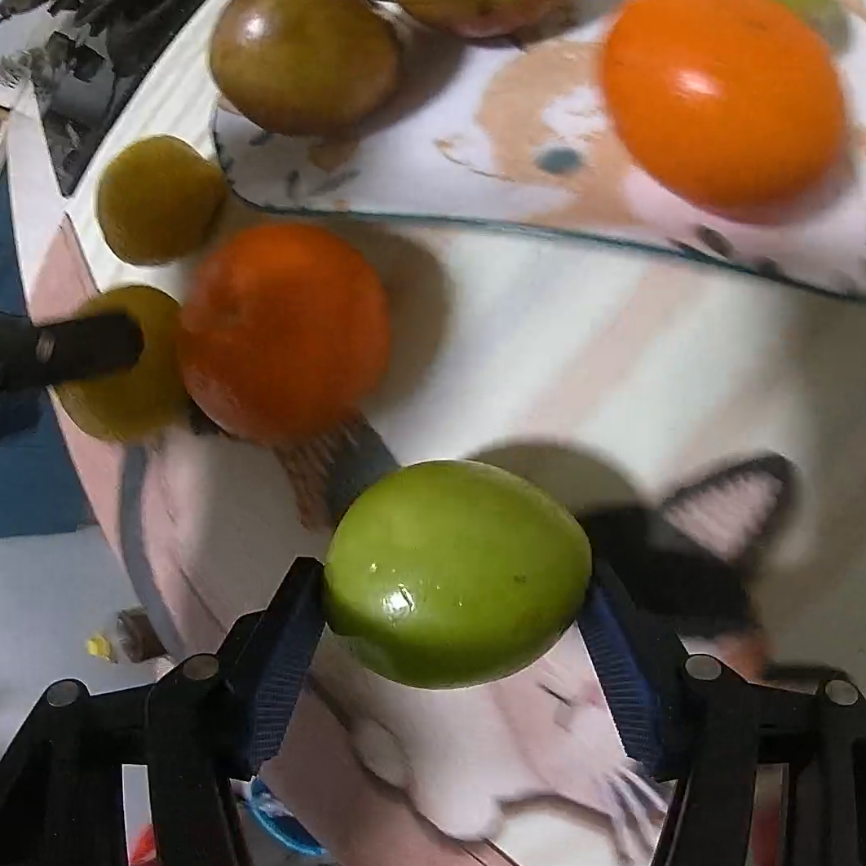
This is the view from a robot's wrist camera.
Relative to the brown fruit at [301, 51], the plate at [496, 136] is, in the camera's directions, 5.4 centimeters right, 1.4 centimeters down and 3.0 centimeters forward.
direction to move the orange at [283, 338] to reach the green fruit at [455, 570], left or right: right
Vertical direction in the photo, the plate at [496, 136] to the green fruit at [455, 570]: down.
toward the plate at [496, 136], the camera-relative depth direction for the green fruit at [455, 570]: farther
